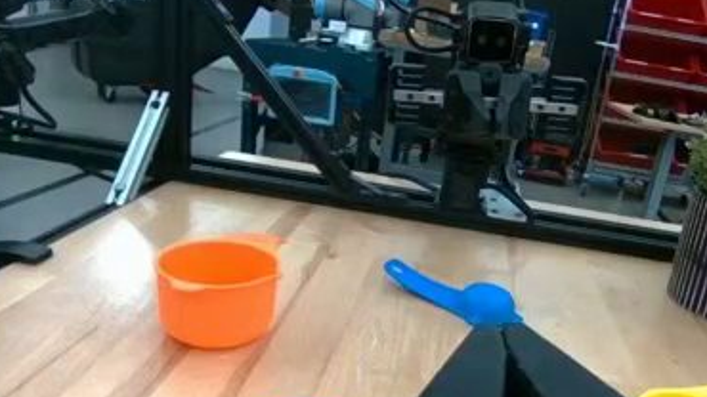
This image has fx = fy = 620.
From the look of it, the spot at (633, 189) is 414.8 cm from the camera.
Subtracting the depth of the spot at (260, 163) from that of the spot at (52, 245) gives -25.8 cm.
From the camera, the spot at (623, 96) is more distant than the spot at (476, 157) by 333.3 cm.
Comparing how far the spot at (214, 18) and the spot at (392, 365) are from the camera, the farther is the spot at (214, 18).
